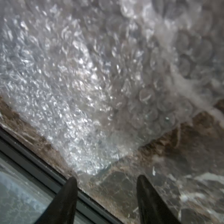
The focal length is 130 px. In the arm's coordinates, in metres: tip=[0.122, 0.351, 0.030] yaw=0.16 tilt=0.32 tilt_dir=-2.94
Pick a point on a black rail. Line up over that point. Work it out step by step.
Black rail: pixel (19, 147)
Where the gripper would land: (114, 161)
Offset right in the image ≈ -0.118 m
Offset up in the image ≈ -0.017 m (as if seen from straight overhead; perspective puts the point's pixel above the landing spot)
Image right, in the arm's axes = (cos(yaw), sin(yaw)) = (cos(0.16), sin(0.16)) = (0.987, 0.159)
Image up, in the arm's axes = (-sin(yaw), cos(yaw)) = (-0.159, 0.987)
Move = offset right × image right + offset up × image up = -0.118 × (0.987, 0.159) + (-0.017) × (-0.159, 0.987) = (-0.114, -0.036) m
New position = tip + move = (0.122, 0.351) + (-0.114, -0.036) = (0.008, 0.315) m
Distance to move = √((-0.114)² + (-0.036)²) = 0.120 m
Already lined up (within 0.02 m)? 0.120 ≥ 0.02, so no
